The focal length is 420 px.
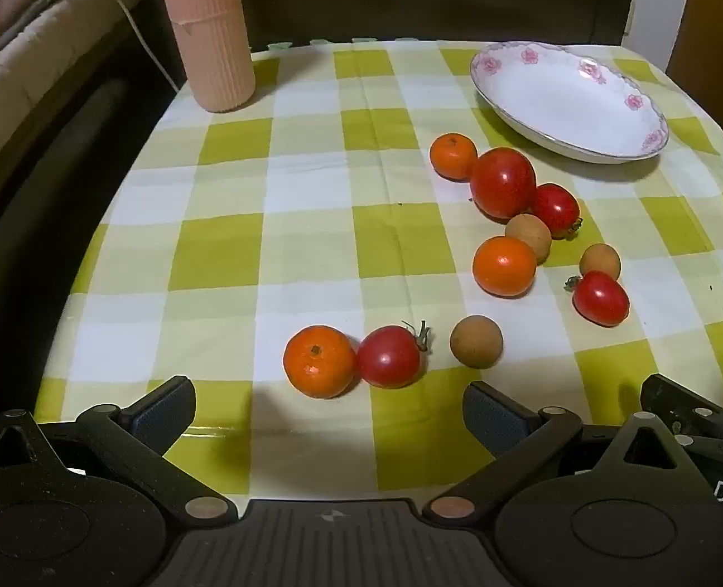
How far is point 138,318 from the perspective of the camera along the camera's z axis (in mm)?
211

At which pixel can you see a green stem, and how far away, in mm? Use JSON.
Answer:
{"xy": [422, 340], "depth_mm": 201}

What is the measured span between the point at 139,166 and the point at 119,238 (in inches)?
3.01

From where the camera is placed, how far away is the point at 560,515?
0.06 m

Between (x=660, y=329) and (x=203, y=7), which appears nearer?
(x=660, y=329)

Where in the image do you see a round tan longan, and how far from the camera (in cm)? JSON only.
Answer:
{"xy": [476, 341], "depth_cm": 18.6}

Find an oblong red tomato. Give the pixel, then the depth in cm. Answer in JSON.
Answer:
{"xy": [601, 298], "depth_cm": 19.9}

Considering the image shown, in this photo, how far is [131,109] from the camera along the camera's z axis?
354 millimetres

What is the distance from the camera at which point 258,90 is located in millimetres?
342

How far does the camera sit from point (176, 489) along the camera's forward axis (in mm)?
63

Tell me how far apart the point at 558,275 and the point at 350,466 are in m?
0.16

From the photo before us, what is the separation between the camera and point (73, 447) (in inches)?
2.84

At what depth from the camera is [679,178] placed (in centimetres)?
27.5

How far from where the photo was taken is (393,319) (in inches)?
8.43

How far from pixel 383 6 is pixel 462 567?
1.522 ft

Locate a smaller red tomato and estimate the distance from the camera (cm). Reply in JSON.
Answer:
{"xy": [557, 209], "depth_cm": 23.0}

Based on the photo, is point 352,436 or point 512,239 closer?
point 352,436

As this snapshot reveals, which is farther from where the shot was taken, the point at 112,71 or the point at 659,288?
the point at 112,71

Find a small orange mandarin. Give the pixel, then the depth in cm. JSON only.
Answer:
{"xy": [319, 360], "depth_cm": 17.6}

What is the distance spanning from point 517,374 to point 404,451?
69mm

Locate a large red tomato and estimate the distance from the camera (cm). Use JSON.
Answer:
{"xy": [502, 182], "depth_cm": 22.9}

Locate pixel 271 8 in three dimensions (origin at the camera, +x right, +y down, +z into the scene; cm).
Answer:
(-8.9, -30.3, 35.9)

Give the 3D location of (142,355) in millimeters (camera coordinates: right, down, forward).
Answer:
(-116, 33, 198)
